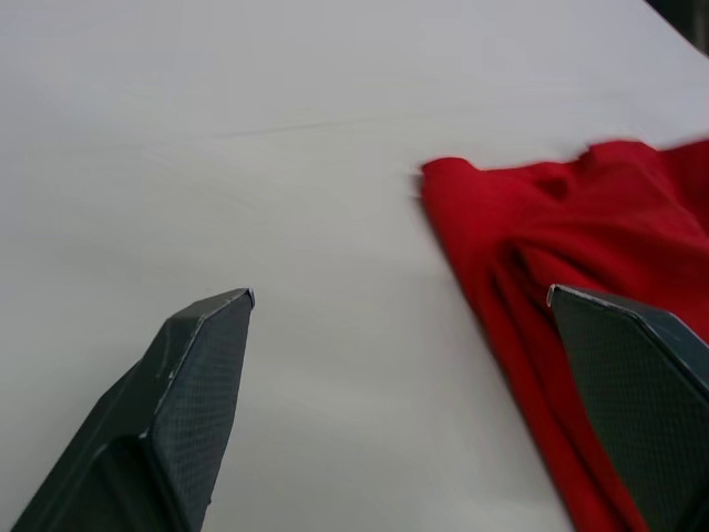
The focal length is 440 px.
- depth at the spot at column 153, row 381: 6.1 cm
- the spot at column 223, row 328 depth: 8.1 cm
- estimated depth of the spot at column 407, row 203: 21.9 cm
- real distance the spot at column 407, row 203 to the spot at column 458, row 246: 3.8 cm
